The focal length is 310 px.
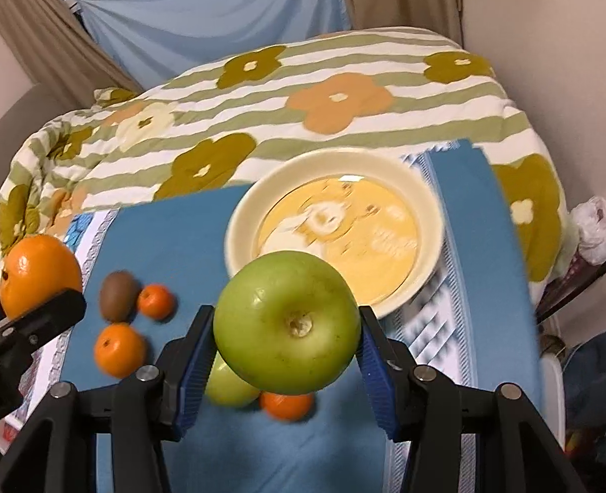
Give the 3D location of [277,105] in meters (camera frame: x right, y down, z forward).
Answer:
(-0.066, -0.395, 0.796)

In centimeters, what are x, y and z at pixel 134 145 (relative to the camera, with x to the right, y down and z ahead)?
(-58.5, -35.1, 91.3)

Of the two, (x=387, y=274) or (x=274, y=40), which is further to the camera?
(x=274, y=40)

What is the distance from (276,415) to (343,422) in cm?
5.3

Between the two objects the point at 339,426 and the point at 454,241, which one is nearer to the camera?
the point at 339,426

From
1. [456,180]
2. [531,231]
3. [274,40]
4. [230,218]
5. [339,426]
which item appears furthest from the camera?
[274,40]

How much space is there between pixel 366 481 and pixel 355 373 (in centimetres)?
9.1

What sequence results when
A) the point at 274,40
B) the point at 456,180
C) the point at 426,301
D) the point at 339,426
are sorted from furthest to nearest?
the point at 274,40 → the point at 456,180 → the point at 426,301 → the point at 339,426

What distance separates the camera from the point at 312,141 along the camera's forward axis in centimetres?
69.3

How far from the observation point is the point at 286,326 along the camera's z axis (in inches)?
3.68

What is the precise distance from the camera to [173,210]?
0.393m

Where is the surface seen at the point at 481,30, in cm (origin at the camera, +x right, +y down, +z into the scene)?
(70.9, -81.6, 81.5)

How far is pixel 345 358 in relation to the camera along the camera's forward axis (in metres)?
0.096

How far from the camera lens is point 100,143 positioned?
0.966 meters

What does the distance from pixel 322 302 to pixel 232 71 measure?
1171 millimetres

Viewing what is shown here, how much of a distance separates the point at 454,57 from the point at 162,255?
97.5 cm

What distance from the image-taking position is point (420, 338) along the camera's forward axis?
0.230 metres

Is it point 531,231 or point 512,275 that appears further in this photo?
point 531,231

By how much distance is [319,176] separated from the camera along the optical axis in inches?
13.40

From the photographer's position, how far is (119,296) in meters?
0.293

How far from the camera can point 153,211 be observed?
40.5 centimetres

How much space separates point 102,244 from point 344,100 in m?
0.666

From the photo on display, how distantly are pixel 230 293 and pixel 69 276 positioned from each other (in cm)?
10.1
